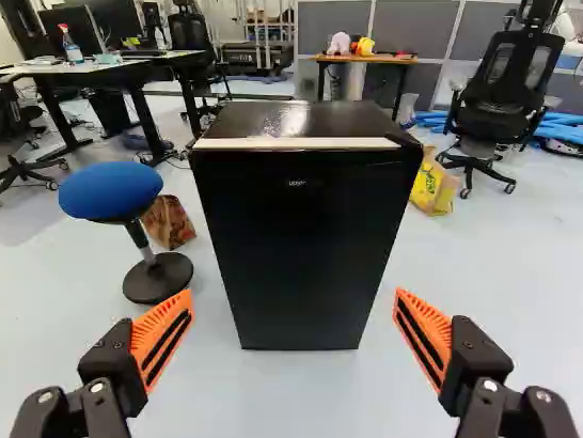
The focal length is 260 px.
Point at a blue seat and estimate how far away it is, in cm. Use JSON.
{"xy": [110, 189], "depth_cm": 78.1}
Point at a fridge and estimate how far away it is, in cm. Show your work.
Pixel: (302, 241)
Opposite edges: (207, 225), (399, 225)
Span in the image = 399 - 207 = 192 px
True span ≈ 44.8 cm
Distance from the camera = focal length * true span / span in the image = 260 * 44.8 / 192 = 60.7 cm
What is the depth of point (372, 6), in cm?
252.6
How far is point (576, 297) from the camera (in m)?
1.186
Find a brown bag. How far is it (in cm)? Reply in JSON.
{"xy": [169, 223], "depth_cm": 134.2}
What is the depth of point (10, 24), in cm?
310.3
